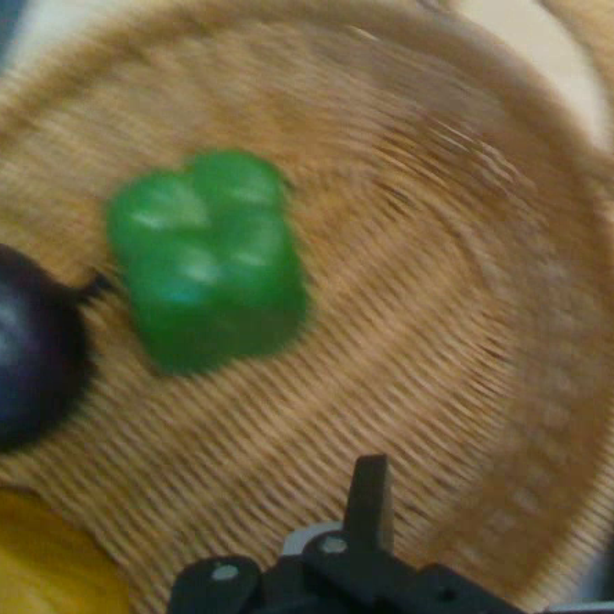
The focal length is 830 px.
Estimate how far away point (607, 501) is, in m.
0.253
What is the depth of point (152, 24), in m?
0.296
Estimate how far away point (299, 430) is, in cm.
33.3
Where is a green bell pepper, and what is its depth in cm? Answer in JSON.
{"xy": [209, 260], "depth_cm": 26.5}
